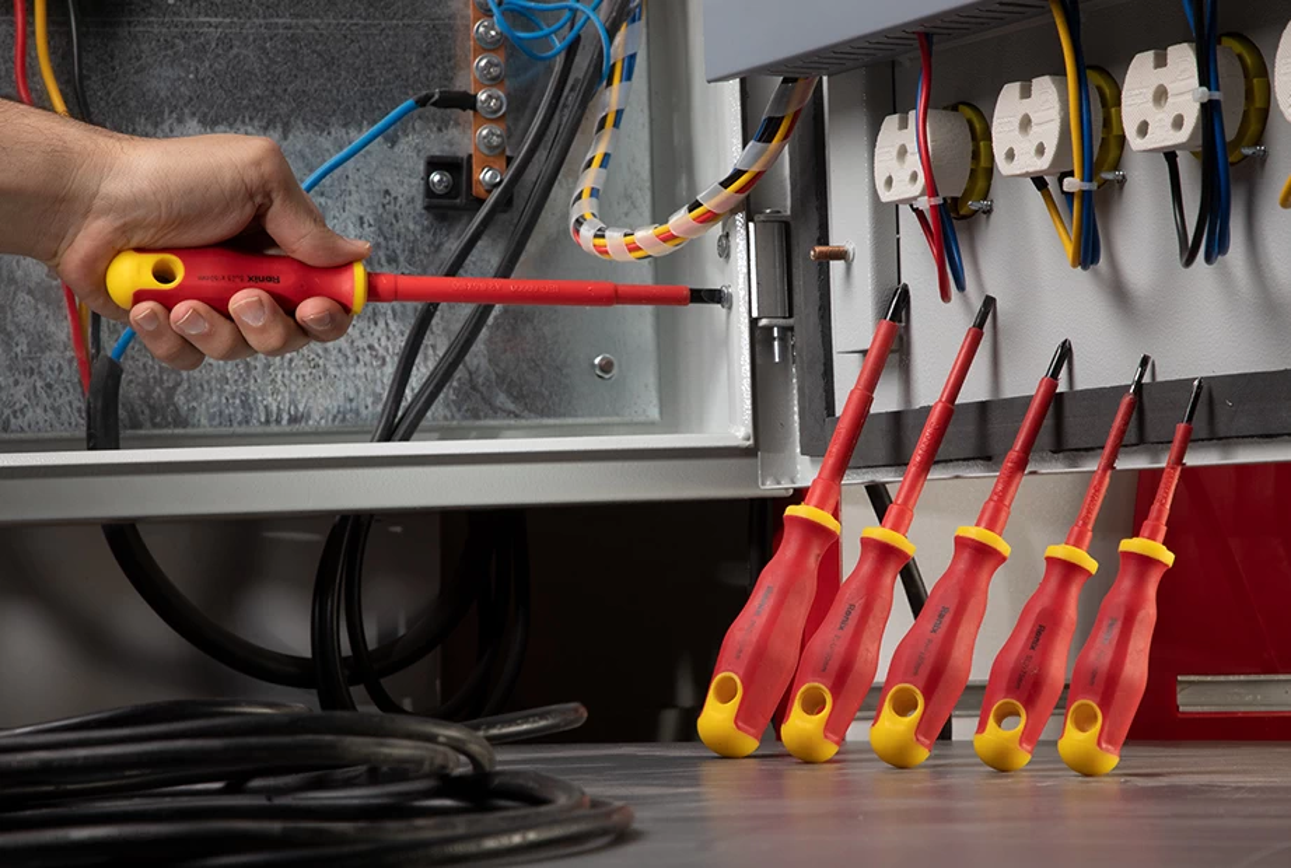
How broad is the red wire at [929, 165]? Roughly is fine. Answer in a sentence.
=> That'd be about 4 millimeters.
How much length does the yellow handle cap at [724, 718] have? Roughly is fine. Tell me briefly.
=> Around 34 millimeters long.
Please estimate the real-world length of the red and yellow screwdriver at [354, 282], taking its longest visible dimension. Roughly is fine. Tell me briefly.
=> 277 millimeters.
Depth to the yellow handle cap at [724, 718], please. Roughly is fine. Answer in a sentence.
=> That's 850 millimeters.
